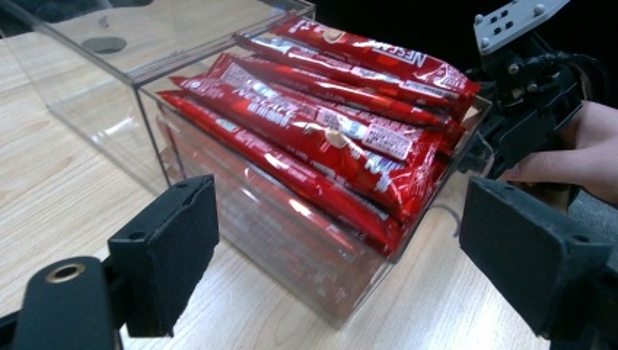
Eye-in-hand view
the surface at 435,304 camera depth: 20.9 centimeters
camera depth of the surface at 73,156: 26.3 centimeters
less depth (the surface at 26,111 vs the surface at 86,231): the surface at 86,231
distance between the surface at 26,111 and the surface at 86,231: 16.4 centimeters
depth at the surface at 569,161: 22.7 centimeters
